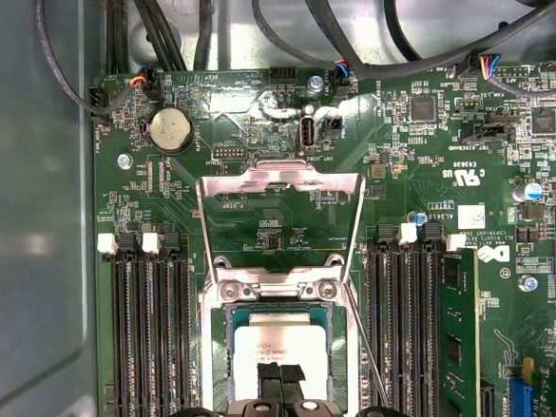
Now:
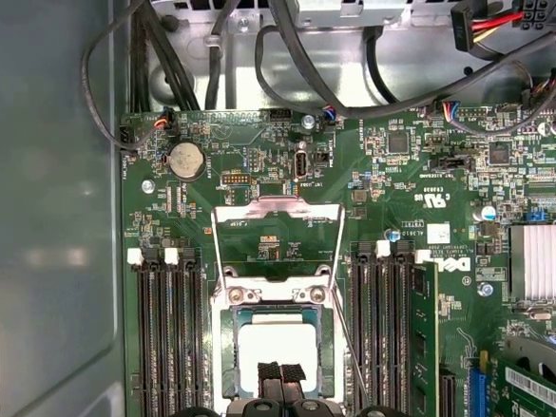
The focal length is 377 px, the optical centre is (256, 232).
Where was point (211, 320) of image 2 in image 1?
[200, 321]
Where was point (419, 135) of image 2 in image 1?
[448, 99]
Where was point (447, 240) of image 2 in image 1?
[481, 225]
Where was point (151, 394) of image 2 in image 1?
[128, 410]
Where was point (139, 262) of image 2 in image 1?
[112, 251]
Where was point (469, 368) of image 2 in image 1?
[508, 377]
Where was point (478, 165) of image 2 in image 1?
[519, 135]
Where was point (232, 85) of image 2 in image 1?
[225, 44]
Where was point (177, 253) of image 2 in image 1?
[158, 239]
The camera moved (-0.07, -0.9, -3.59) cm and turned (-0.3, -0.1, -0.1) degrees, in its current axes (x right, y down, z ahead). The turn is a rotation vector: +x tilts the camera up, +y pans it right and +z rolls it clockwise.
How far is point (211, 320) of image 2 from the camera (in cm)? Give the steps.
Match in image 1: (200, 321)
Lens distortion: small
With the camera's turn undone = (200, 321) rotated by (0.3, 0.1, 0.1) degrees = (201, 319)
Parallax in x = 201 − 211 = -10 px
Pixels from centre = 201 − 256 = -55 px
Depth = (focal length × move right − pixels from centre × move ahead) ÷ parallax = (377 × (-0.07) − (-55) × (-3.59)) ÷ (-10) = (-26.39 − 197.45) ÷ (-10) = -223.84 ÷ (-10) = 22.4 cm
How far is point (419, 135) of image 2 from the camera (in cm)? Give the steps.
Match in image 1: (448, 99)
Lens distortion: small
With the camera's turn undone = (448, 99) rotated by (0.3, 0.1, 0.1) degrees = (449, 97)
Parallax in y = 97 − 135 = -38 px
Pixels from centre = 97 − 232 = -135 px
Depth = (focal length × move down − pixels from centre × move ahead) ÷ parallax = (377 × (-0.9) − (-135) × (-3.59)) ÷ (-38) = (-339.3 − 484.65) ÷ (-38) = -823.95 ÷ (-38) = 21.7 cm
